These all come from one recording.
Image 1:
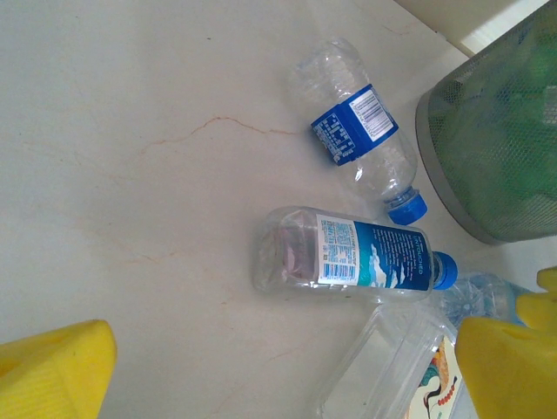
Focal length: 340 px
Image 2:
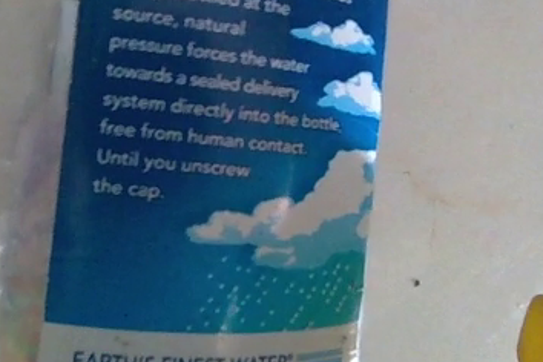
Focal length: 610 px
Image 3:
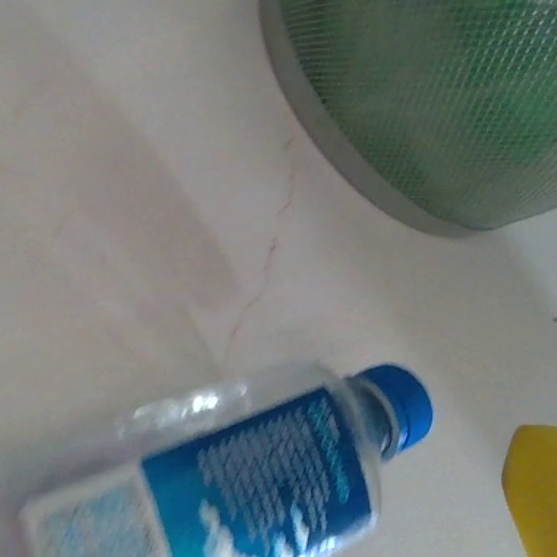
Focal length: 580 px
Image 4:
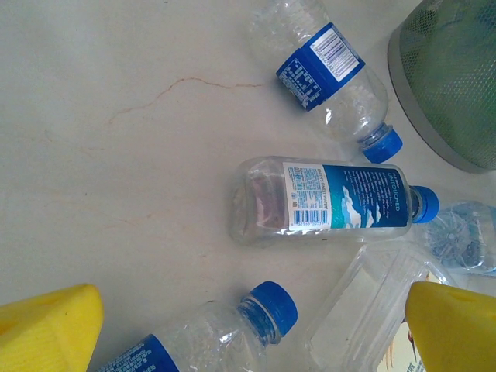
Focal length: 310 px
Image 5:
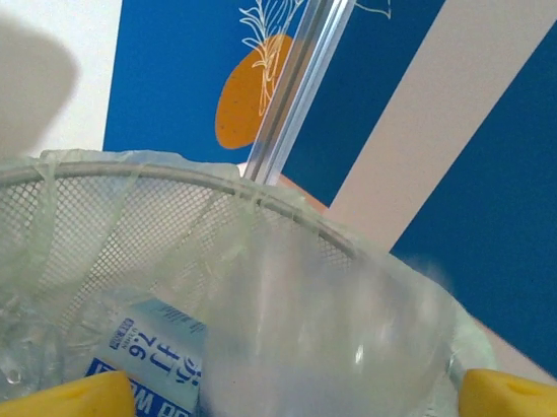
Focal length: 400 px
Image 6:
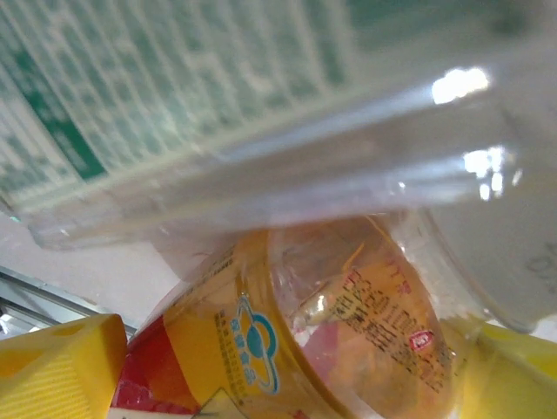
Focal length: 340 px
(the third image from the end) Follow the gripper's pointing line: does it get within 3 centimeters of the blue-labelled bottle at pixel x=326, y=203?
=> No
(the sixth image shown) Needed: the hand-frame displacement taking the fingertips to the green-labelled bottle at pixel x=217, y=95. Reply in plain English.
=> Head 1.8 centimeters to the left, 5.8 centimeters up and 2.8 centimeters forward.
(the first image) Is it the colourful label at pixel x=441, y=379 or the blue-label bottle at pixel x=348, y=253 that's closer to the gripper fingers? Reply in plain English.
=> The answer is the blue-label bottle.
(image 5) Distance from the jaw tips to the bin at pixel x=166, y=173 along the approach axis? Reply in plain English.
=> Approximately 15.2 centimeters.
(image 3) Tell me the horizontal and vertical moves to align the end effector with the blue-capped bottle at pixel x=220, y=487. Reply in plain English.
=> Translate 0.2 centimeters to the right and 4.2 centimeters down.
